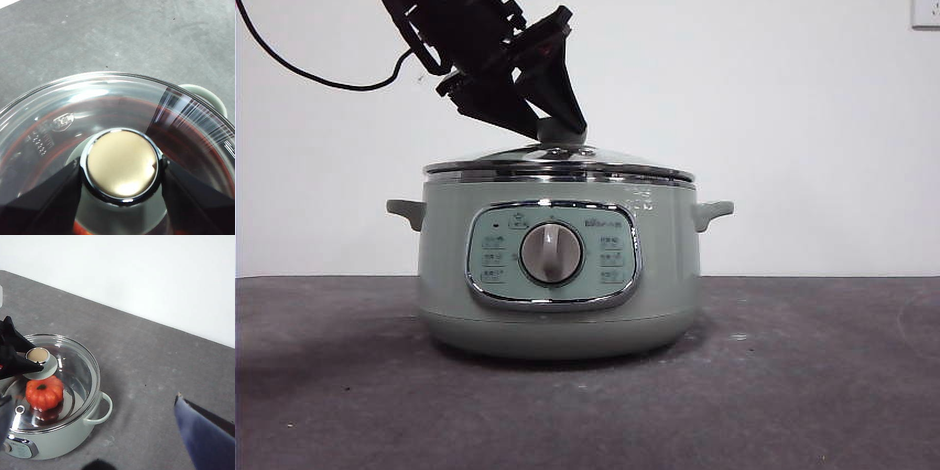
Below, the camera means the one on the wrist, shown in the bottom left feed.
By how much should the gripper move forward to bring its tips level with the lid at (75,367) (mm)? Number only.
381

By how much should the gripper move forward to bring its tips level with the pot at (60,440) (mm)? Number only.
219

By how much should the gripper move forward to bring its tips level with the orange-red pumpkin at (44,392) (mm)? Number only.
297

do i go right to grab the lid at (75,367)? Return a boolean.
False

